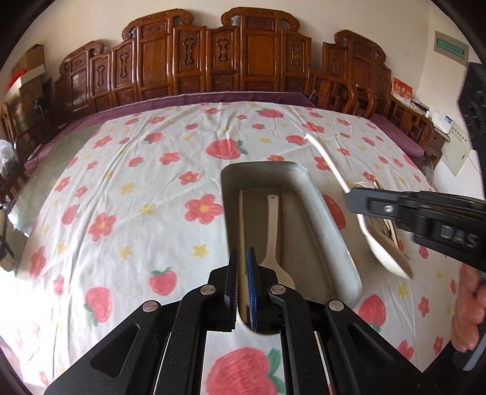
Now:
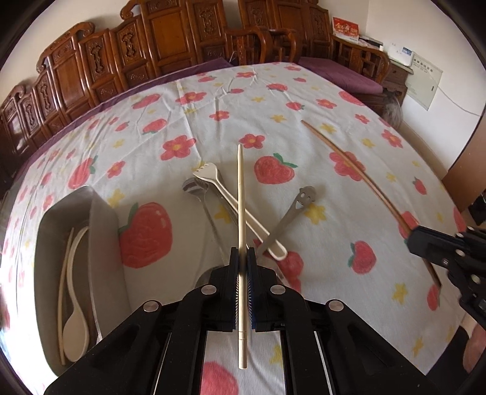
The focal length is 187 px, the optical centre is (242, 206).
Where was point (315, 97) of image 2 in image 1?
[391, 156]
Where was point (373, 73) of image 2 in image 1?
[418, 137]
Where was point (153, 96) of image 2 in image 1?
[275, 112]
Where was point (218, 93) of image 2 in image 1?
[333, 132]
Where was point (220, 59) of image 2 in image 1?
[299, 93]
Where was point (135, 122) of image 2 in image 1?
[272, 128]
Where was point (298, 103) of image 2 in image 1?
[383, 158]
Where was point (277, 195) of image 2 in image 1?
hidden
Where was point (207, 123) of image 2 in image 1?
[339, 154]
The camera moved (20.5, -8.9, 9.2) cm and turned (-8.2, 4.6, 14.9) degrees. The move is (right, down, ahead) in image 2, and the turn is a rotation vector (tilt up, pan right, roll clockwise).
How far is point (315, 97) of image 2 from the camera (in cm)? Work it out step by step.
Match in image 1: (391, 156)
Lens distortion: too large to triangulate
Depth by eye: about 33.2 cm
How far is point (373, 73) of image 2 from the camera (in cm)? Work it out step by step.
Match in image 1: (418, 137)
Lens distortion: too large to triangulate
Depth by eye: about 72.6 cm
